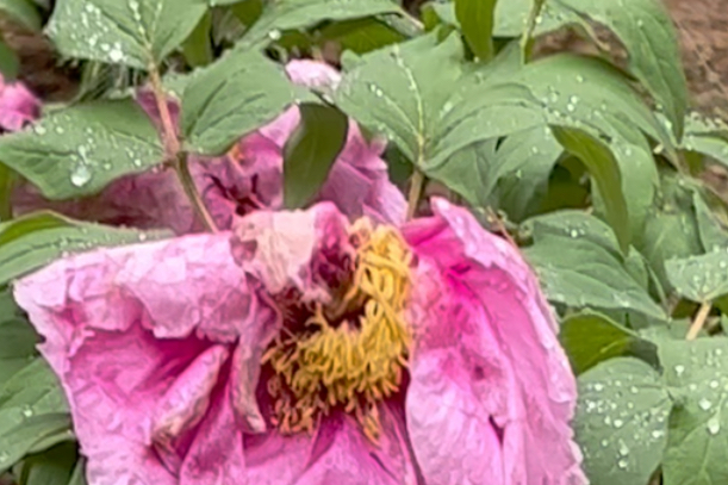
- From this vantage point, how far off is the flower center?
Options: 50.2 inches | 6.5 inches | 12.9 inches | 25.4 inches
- 25.4 inches
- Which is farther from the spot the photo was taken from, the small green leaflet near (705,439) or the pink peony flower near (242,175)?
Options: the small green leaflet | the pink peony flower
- the pink peony flower
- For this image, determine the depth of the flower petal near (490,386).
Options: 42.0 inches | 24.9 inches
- 24.9 inches
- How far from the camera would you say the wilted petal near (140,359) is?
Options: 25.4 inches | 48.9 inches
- 25.4 inches
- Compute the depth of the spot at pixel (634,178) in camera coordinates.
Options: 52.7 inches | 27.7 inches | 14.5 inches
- 27.7 inches
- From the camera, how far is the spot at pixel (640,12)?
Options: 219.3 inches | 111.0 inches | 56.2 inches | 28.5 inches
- 28.5 inches
